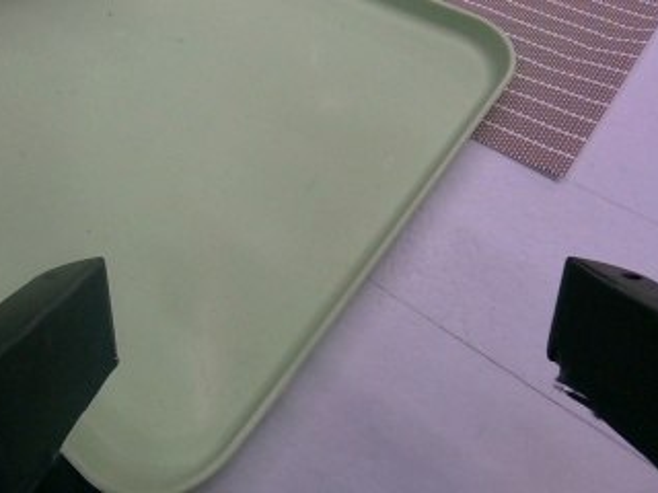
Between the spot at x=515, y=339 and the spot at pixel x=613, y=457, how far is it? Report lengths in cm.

4.7 cm

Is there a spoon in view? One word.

No

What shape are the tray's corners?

The tray's visible corners are rounded.

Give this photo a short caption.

Gripper above an empty green tray

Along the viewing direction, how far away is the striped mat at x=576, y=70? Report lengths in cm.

23.7 cm

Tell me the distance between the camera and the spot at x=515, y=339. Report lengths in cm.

17.6 cm

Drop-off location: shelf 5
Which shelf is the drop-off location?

Shelf 5

